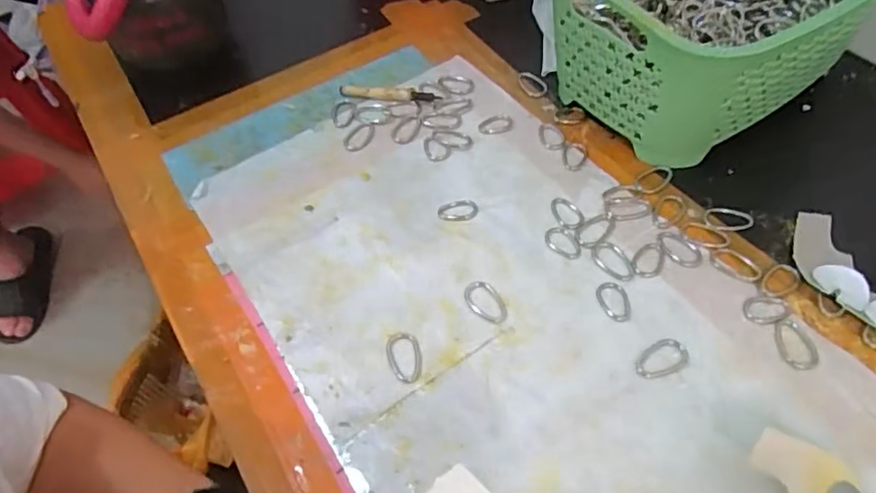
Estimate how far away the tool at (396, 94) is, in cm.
52.6
